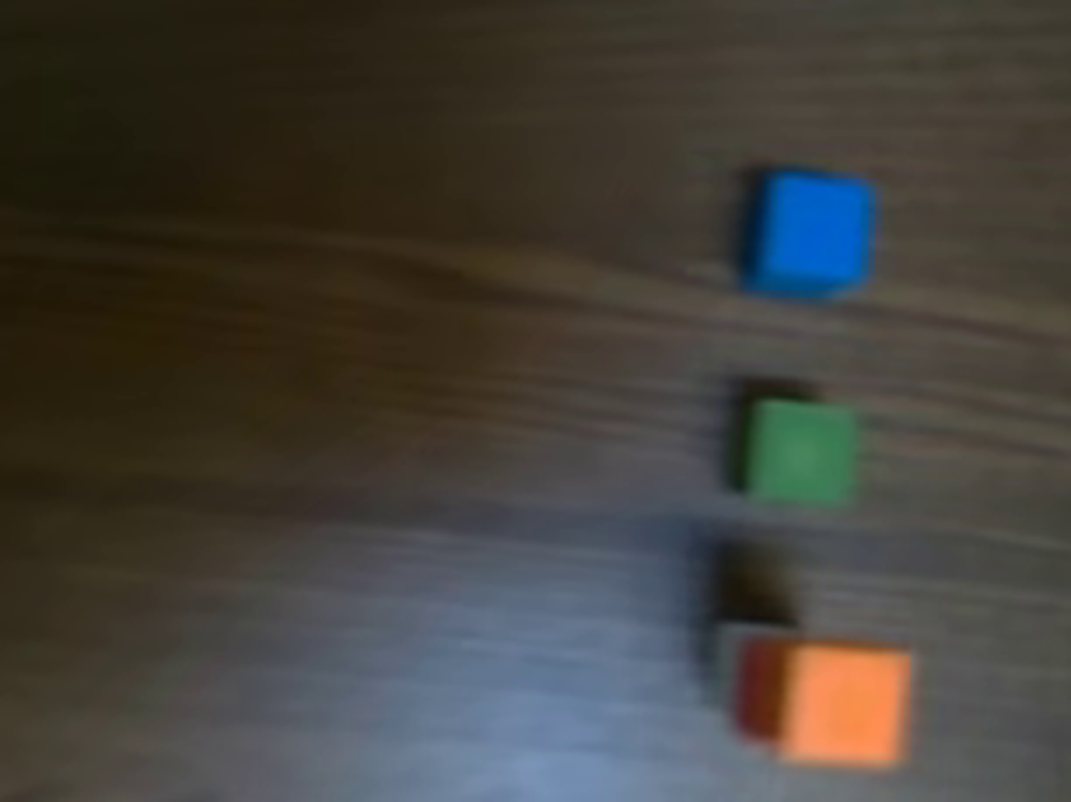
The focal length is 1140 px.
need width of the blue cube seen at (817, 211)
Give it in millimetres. Maybe 32 mm.
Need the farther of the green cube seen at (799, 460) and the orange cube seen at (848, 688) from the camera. The green cube, by depth.
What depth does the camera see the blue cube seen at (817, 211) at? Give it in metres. It's about 0.304 m away.
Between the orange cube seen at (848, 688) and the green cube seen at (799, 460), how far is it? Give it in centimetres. Somewhere around 7.3 cm.
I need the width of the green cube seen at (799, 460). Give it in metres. Around 0.029 m across.
